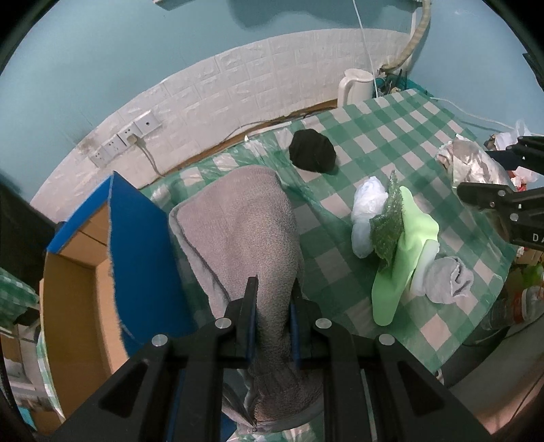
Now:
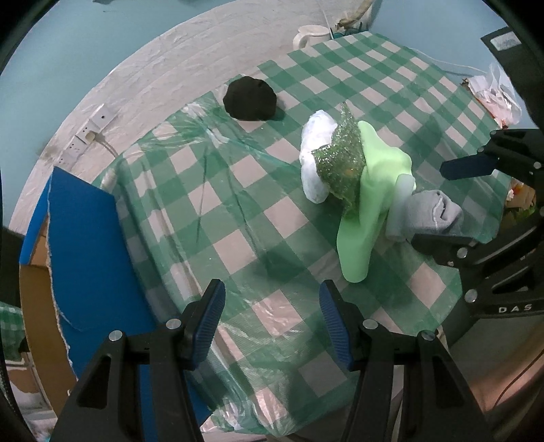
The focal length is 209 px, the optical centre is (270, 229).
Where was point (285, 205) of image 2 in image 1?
[333, 255]
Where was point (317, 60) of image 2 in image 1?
[368, 117]
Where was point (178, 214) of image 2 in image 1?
hidden
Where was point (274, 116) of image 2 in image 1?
[330, 171]
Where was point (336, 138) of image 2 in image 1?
[387, 209]
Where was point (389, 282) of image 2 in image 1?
[407, 328]
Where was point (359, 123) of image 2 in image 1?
[401, 189]
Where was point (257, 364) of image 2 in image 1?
hidden
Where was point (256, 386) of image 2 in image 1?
hidden
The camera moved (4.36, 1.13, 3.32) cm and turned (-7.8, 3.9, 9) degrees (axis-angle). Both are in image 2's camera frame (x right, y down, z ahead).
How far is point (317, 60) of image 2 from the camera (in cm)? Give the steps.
Same point in image 1: (368, 117)
Lens distortion: too large to triangulate
Depth by eye ~ 25.6 cm
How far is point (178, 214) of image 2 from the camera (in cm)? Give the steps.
Same point in image 1: hidden, so can't triangulate
Depth by eye ~ 20.8 cm
